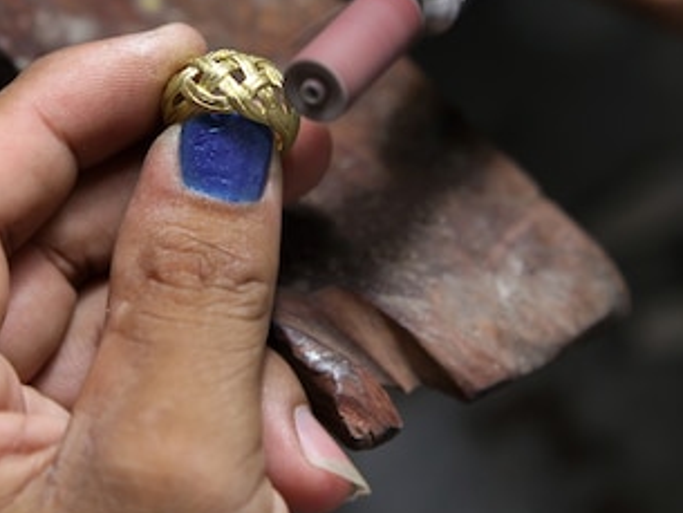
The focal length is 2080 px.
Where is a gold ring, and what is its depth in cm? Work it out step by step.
Location: (231, 92)
Edges: (171, 79), (301, 117)
Apparent span = √((301 − 171)² + (117 − 79)²) = 135 px
Real span ≈ 2.1 cm
Depth = focal length × real span / apparent span = 2080 × 2.1 / 135 = 32.4 cm
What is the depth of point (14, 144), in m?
0.333
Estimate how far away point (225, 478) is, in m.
0.323
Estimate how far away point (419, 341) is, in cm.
36.1
